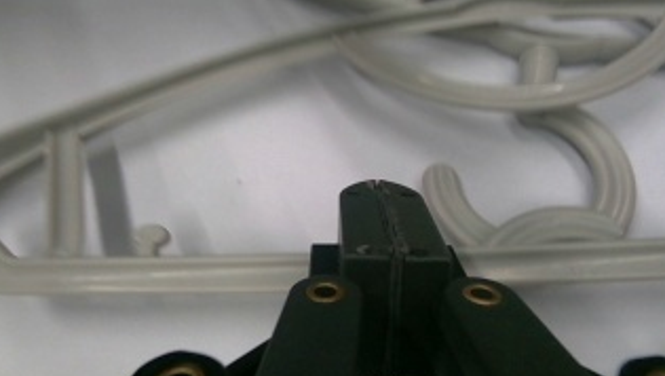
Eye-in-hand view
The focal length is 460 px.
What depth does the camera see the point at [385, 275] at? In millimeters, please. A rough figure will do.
76 millimetres.
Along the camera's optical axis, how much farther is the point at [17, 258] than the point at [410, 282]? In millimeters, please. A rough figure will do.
75 millimetres.
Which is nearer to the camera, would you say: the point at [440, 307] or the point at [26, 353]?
The point at [440, 307].
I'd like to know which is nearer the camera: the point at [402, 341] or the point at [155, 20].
The point at [402, 341].
